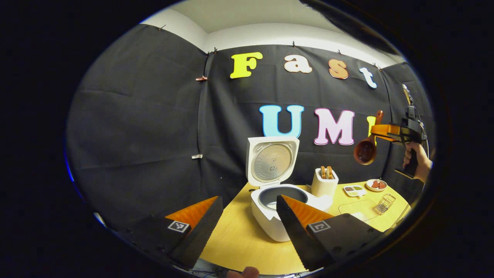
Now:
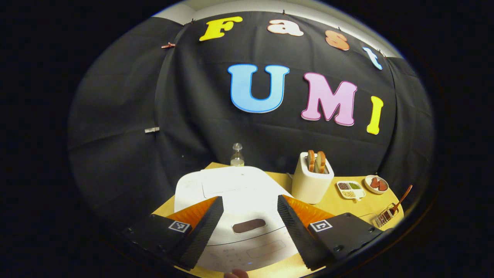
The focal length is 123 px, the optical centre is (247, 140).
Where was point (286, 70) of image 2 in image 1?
[302, 108]
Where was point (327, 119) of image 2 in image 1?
[333, 142]
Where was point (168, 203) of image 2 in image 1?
[226, 210]
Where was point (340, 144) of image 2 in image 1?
[344, 159]
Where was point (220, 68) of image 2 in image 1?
[252, 106]
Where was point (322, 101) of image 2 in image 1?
[328, 130]
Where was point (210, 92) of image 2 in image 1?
[246, 128]
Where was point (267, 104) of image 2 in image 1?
[290, 136]
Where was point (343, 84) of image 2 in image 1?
[343, 113]
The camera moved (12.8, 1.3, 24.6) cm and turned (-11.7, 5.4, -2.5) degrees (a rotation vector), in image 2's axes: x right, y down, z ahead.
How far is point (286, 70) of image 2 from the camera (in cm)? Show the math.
Match in image 1: (302, 108)
Lens distortion: too large to triangulate
Depth by eye ≈ 52.6 cm
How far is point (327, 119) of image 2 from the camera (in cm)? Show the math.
Match in image 1: (333, 142)
Lens distortion: too large to triangulate
Depth by eye ≈ 55.4 cm
